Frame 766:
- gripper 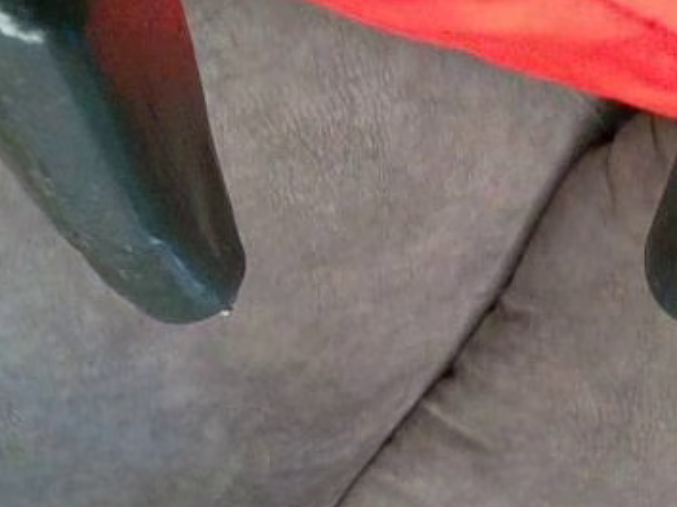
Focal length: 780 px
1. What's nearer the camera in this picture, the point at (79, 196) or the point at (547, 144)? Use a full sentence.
Between the point at (547, 144) and the point at (79, 196), the nearer to the camera turns out to be the point at (79, 196).
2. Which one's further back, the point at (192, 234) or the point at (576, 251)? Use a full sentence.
From the camera's viewpoint, the farther of the point at (192, 234) and the point at (576, 251) is the point at (576, 251).
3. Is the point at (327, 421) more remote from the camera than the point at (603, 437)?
yes
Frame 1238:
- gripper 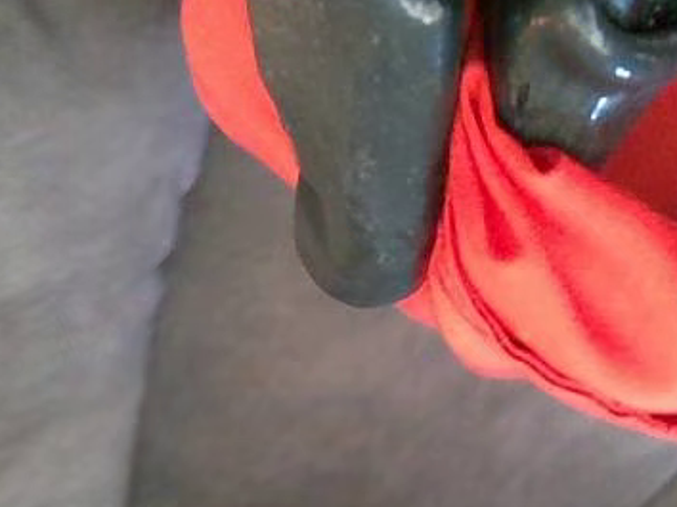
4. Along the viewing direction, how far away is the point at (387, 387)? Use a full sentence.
Along the camera's viewing axis, the point at (387, 387) is 0.589 metres out.
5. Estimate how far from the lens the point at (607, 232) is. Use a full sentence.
The estimated depth of the point at (607, 232) from the camera is 0.059 metres.
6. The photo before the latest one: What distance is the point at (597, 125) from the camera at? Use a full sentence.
Measured from the camera, the point at (597, 125) is 0.390 metres away.
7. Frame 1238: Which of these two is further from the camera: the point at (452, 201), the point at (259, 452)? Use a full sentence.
Of the pair the point at (452, 201) and the point at (259, 452), the one farther out is the point at (259, 452).
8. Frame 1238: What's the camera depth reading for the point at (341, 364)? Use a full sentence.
Measured from the camera, the point at (341, 364) is 0.572 metres away.
